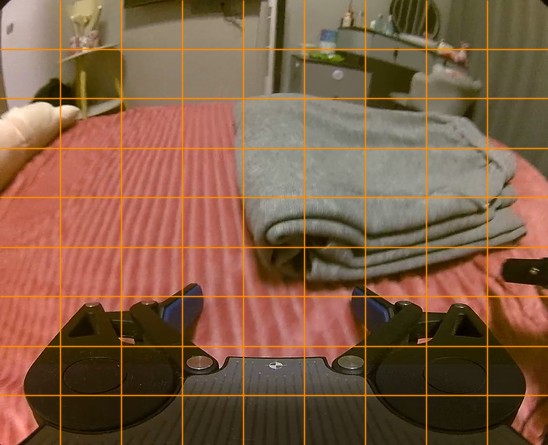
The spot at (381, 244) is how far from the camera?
6.1 in
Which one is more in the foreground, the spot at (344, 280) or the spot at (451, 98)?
The spot at (344, 280)
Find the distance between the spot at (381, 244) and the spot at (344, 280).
1.3 in
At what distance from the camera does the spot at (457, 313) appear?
3.1 in
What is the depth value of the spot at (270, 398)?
2.0 in
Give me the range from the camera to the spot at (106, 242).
7.5 in
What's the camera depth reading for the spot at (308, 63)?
50.2 in
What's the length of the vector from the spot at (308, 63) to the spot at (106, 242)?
59.1 in
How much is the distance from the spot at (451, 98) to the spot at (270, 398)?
68.6 in
